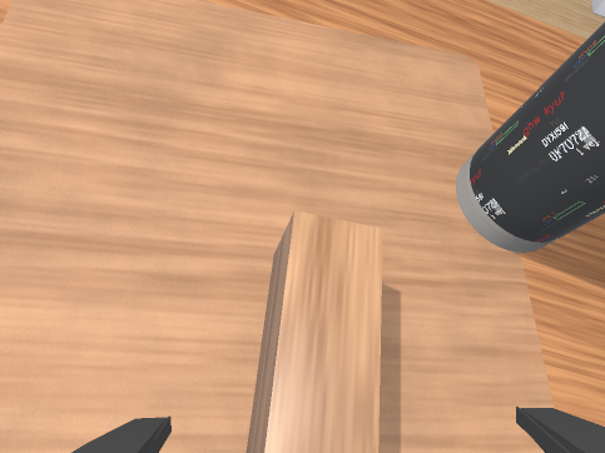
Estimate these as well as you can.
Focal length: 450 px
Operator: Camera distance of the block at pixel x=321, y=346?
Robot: Its depth is about 16.0 centimetres.
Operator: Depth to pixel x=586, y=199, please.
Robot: About 20.6 centimetres from the camera.
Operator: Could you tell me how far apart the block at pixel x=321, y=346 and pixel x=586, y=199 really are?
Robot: Close to 14.3 centimetres.
